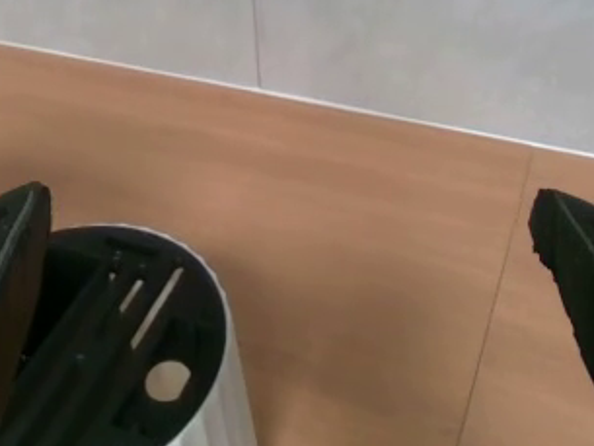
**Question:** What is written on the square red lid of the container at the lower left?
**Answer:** The container's top is round and black, not square and red, and no writing is visible on it.

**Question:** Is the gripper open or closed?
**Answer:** It is open.

**Question:** Is the holder at pixel [139, 408] nearer than 22in to the camera or not? Write 1 for yes and 0 for no.
**Answer:** 1

**Question:** the surface at [2, 59] or the surface at [267, 30] nearer to camera
Reply in plain English.
**Answer:** The surface at [267, 30] is in front.

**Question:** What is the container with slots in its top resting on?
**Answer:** A brown, wood-like surface.

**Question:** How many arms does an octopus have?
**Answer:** An octopus has eight arms.

